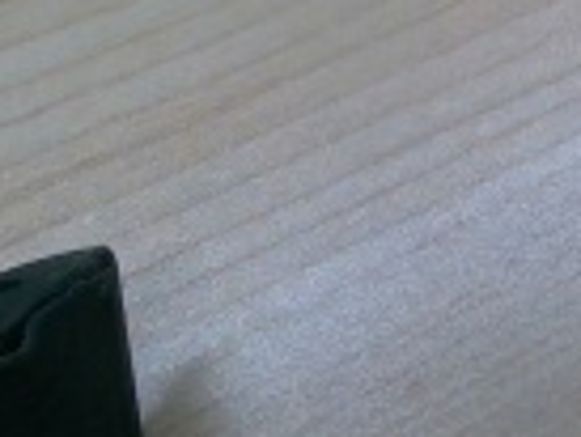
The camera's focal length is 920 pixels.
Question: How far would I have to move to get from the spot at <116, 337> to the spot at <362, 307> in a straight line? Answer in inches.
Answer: 1.1

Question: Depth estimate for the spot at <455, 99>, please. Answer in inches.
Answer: 4.5

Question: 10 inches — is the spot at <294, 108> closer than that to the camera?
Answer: Yes.

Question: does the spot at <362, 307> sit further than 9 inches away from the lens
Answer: No.

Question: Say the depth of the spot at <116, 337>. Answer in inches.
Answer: 3.4

